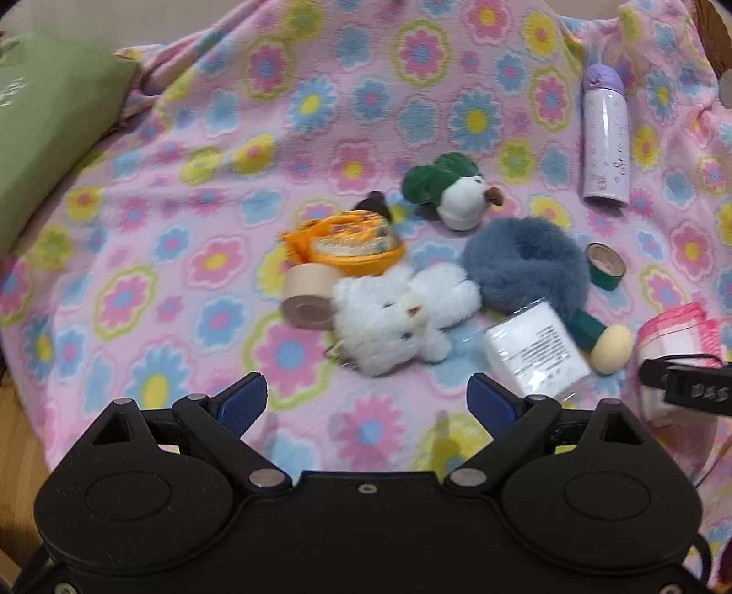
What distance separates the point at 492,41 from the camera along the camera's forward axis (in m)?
0.29

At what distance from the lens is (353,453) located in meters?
0.18

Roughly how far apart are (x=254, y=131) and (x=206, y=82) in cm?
9.8

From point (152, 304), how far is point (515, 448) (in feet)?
0.92

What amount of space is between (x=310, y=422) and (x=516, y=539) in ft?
0.55

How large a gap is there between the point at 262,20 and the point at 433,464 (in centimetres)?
44.5

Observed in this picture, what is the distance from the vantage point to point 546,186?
14.11 inches

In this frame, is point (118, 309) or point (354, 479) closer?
point (354, 479)

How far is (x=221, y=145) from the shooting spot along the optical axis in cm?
34.7

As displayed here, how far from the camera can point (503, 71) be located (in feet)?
1.00

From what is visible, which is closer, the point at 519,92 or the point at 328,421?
the point at 328,421

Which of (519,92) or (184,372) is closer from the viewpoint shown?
(184,372)

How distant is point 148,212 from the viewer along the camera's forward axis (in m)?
0.30

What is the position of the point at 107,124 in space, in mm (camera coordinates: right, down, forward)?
(-344, -228, 305)

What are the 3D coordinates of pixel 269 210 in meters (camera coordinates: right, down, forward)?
(-0.101, -0.089, 0.328)

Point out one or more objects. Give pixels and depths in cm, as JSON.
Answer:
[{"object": "white plush lamb", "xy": [393, 320], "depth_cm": 19.5}]

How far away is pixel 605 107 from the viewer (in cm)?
29.3

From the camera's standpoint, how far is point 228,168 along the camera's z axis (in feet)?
1.12
